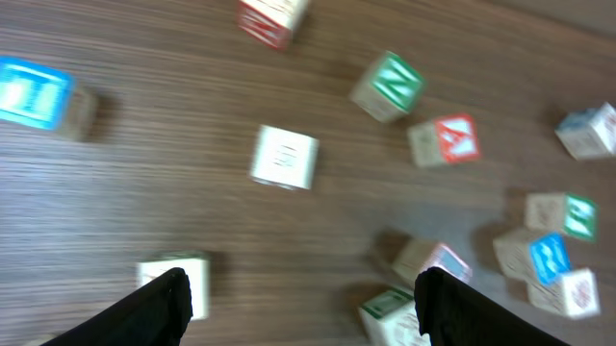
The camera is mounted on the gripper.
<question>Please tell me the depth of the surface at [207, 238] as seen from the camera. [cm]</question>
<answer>19.2 cm</answer>
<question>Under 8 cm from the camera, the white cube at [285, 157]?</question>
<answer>no</answer>
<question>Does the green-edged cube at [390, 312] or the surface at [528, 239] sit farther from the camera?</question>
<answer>the surface at [528, 239]</answer>
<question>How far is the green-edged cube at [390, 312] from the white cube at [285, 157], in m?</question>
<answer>0.113 m</answer>
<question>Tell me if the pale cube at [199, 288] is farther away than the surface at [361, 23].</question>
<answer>no</answer>
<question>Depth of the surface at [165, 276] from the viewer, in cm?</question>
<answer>8.3 cm</answer>
